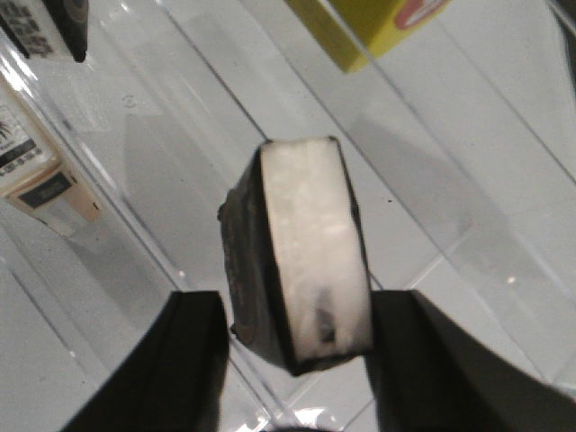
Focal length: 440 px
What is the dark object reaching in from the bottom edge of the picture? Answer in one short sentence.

It is the black gripper.

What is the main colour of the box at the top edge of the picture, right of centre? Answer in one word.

Yellow

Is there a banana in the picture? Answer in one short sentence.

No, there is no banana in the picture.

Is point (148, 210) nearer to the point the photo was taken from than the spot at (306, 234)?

No

